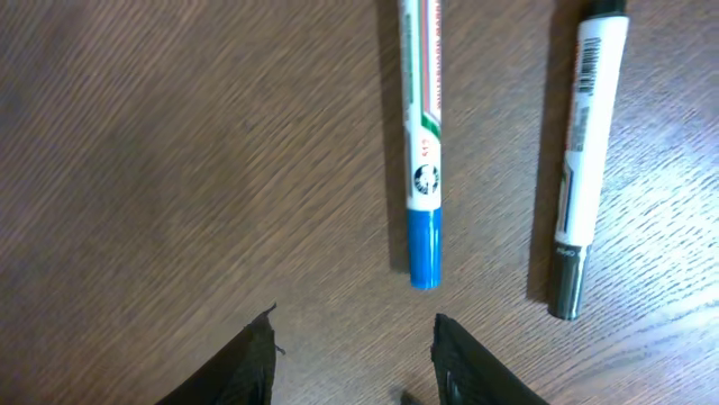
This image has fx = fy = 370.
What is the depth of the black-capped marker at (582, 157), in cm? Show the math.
Actual size ≈ 1.5 cm
Endpoints: (566, 155), (604, 161)
Size in the image = √((604 - 566)² + (161 - 155)²) = 38 px
Distance = focal length · actual size / size in the image = 370 · 1.5 / 38 = 14.6 cm
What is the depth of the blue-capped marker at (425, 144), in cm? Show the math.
Actual size ≈ 1.4 cm
Endpoints: (406, 145), (440, 144)
Size in the image = √((440 - 406)² + (145 - 144)²) = 34 px
Distance = focal length · actual size / size in the image = 370 · 1.4 / 34 = 15.2 cm
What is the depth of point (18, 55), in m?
0.168
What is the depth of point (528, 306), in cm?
18.8
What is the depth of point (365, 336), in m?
0.196
